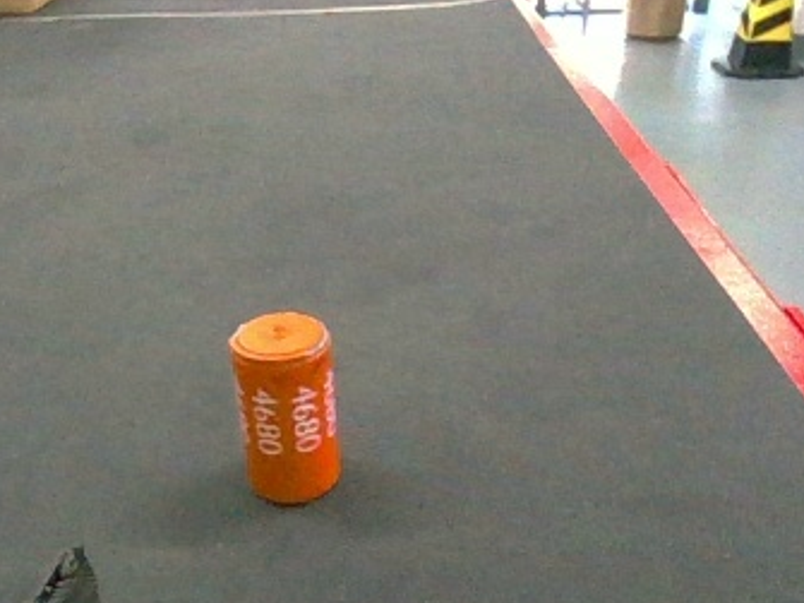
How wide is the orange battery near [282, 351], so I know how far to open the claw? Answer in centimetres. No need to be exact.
4
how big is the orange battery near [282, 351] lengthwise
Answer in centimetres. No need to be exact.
9
